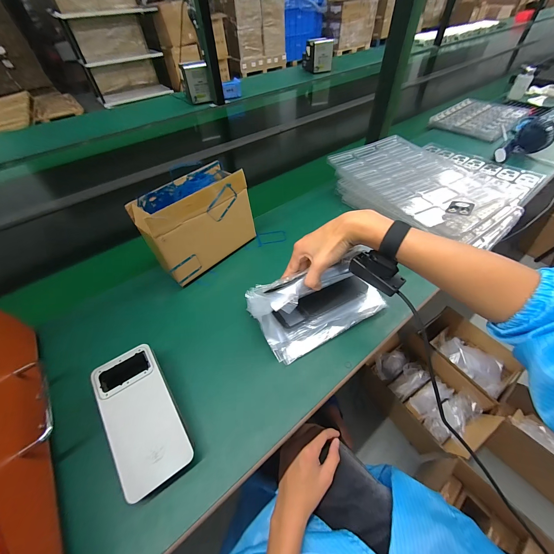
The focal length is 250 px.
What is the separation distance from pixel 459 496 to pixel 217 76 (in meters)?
1.79

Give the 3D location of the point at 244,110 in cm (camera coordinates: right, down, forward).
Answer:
(-16.6, -83.9, 124.1)

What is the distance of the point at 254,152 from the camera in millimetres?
2248

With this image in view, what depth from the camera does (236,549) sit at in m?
0.40

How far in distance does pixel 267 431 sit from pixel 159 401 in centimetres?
13.8

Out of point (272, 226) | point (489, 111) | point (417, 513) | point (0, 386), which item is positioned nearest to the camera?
point (0, 386)

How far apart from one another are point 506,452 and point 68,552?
121.1 cm

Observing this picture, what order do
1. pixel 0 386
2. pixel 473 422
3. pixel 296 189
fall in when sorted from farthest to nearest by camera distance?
pixel 473 422 → pixel 296 189 → pixel 0 386

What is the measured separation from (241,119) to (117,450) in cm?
140.7

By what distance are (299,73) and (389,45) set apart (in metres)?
1.33

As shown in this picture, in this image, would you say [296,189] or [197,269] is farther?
[296,189]

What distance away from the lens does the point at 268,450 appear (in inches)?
11.78

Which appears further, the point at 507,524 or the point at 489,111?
the point at 489,111

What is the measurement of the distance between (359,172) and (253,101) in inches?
38.85

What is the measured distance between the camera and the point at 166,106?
4.269 feet

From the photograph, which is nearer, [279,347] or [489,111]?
[279,347]

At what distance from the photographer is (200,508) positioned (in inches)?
10.48

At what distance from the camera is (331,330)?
37.4cm

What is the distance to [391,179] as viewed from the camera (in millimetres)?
543

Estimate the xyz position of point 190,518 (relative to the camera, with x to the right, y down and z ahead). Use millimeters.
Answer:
(-92, 256, 262)

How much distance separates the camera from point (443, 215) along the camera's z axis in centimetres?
46.3

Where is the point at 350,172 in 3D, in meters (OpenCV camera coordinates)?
(0.167, -0.238, 0.564)

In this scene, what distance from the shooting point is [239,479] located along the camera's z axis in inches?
11.12
